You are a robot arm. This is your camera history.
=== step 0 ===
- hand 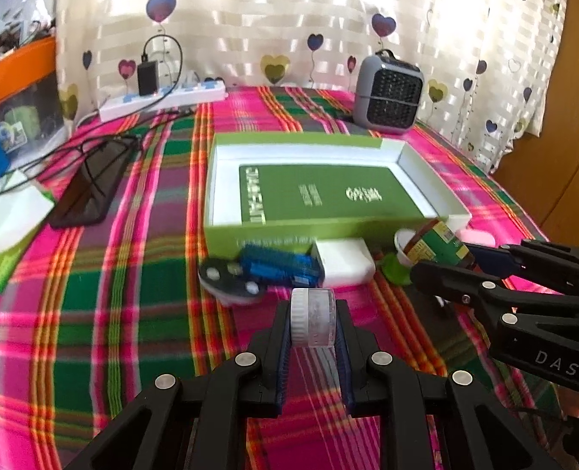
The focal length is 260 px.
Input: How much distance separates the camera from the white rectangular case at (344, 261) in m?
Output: 0.181m
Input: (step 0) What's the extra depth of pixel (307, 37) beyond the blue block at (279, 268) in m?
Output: 0.298m
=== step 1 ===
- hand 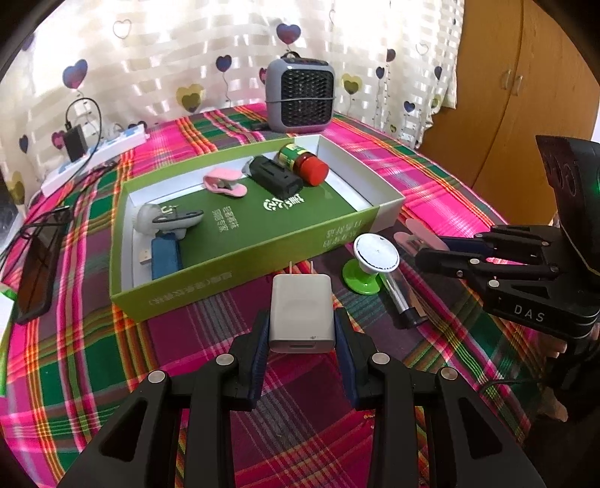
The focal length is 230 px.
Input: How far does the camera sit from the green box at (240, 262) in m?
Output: 0.140m
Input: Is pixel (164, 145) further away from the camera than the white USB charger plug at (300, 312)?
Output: Yes
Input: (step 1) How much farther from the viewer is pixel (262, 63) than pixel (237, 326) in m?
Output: 0.280m
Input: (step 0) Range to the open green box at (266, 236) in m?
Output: 0.181m
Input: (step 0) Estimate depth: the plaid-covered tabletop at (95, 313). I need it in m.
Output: 0.148m
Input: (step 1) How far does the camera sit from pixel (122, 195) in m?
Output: 0.168m
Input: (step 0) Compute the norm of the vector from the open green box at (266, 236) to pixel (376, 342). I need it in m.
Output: 0.113m
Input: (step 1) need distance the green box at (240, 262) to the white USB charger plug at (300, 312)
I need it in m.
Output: 0.053m
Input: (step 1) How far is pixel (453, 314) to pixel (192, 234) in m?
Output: 0.230m
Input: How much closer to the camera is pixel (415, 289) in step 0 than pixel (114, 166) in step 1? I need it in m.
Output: 0.080m
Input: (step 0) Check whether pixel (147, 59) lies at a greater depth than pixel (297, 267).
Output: Yes
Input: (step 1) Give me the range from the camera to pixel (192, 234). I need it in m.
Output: 0.184m
